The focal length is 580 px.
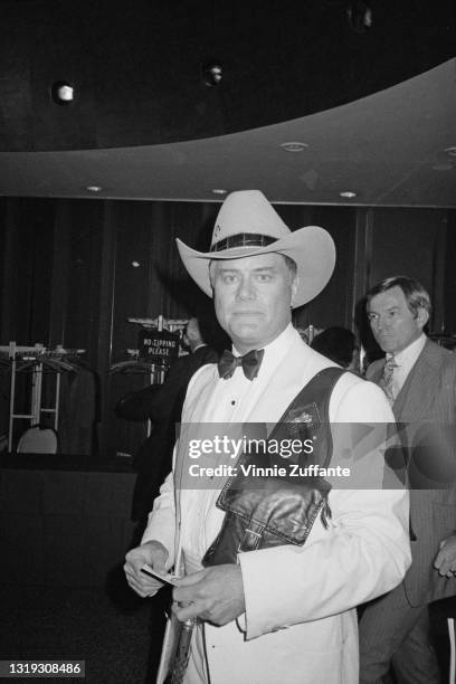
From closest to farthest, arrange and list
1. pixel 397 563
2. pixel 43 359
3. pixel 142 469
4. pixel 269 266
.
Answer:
pixel 397 563
pixel 269 266
pixel 142 469
pixel 43 359

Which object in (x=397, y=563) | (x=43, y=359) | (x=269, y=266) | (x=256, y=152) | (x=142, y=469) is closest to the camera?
(x=397, y=563)

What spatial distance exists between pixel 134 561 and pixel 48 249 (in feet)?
21.1

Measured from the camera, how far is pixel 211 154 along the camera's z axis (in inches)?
205

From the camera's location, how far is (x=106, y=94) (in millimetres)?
4145

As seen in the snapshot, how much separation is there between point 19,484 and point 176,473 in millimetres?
2207

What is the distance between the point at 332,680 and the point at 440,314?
6.13 meters

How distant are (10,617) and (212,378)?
8.02 feet

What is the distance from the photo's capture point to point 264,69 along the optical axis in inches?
146

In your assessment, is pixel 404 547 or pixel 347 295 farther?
pixel 347 295

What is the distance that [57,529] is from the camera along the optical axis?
3480 mm

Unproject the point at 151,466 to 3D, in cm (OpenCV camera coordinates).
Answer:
(-41, 67, 310)

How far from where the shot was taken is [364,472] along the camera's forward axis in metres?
1.20

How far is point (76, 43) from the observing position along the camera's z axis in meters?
3.81

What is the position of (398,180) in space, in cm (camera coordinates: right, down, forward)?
(175, -166, 596)

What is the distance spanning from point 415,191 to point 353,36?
3.33 m

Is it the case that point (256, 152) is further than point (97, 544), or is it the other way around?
point (256, 152)

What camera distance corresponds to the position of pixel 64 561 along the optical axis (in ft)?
11.5

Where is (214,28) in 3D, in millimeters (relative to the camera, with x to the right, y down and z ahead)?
(-86, -1923, 3557)

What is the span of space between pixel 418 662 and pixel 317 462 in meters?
1.57

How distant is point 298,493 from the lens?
4.02 ft

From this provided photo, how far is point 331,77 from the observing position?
3.77 m

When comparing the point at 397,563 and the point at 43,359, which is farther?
the point at 43,359
